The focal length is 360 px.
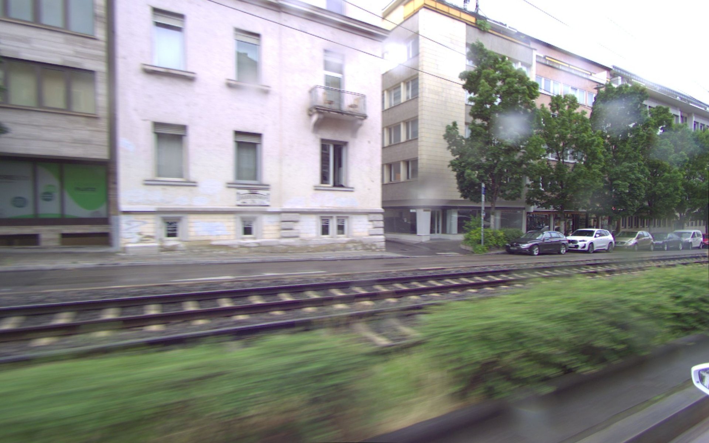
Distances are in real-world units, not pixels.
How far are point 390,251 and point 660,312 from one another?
565 inches

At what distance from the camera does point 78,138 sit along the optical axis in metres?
15.2

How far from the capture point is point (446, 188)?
27.0 metres

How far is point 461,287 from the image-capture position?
9.15 metres

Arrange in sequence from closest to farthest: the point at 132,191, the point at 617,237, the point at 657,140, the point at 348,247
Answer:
the point at 132,191 → the point at 348,247 → the point at 617,237 → the point at 657,140

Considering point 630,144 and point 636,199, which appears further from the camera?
point 636,199

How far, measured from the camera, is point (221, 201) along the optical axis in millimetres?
15745

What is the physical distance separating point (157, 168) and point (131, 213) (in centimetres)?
204

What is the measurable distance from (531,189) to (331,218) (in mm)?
17747

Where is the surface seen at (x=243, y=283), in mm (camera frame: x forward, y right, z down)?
(8623, -2699, 1353)

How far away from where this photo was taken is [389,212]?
107ft

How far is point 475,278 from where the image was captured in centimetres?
1125

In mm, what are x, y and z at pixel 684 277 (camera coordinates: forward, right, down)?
(4732, 4264, 668)

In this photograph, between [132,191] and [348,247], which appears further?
[348,247]

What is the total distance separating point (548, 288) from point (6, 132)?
19.2m

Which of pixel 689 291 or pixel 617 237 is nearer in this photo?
pixel 689 291

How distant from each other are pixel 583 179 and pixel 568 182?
3.05ft

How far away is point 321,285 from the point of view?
9005 millimetres

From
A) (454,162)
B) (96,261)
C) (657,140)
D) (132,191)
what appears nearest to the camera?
(96,261)

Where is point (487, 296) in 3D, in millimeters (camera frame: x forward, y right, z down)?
(7671, 2747, 1458)

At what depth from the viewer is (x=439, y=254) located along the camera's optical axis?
19117mm

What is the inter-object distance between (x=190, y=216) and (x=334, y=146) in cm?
802

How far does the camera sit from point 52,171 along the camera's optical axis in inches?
627
